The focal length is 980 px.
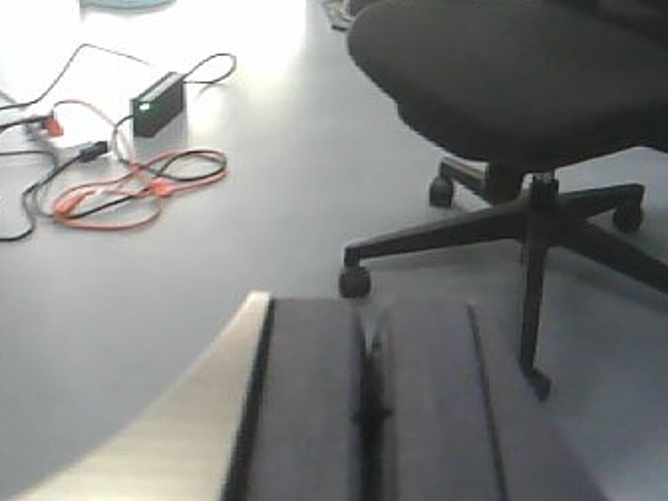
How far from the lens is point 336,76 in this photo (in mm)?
2434

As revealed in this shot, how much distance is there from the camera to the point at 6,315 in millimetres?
1567

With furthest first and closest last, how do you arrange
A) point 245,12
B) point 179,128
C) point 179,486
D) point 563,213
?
point 245,12 → point 179,128 → point 563,213 → point 179,486

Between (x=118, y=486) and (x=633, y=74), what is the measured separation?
1.33 metres

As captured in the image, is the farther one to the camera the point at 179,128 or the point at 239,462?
the point at 179,128

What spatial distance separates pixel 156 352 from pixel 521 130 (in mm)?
661

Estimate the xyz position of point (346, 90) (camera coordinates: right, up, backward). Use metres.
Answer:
(0.032, 0.388, -2.360)

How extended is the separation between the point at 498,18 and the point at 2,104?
122.7cm

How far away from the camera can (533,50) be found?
1.38m

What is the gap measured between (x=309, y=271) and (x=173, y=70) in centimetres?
76.1

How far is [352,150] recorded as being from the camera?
2094mm

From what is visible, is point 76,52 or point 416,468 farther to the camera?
point 76,52

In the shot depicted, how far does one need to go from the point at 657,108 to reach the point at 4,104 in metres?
1.52

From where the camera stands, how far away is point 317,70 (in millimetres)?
2471

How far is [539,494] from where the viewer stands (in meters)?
0.08

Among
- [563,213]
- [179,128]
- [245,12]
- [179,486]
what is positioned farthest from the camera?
[245,12]

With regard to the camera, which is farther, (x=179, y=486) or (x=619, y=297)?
(x=619, y=297)

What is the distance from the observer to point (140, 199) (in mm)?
1879

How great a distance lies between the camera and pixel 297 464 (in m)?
0.09

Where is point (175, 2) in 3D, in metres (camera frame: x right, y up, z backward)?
(-0.470, 0.736, -2.883)

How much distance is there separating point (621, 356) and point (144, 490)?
1544 millimetres

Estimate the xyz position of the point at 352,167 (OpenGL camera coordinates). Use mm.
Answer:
(40, 171, -2033)

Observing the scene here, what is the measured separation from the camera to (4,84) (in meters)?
2.33
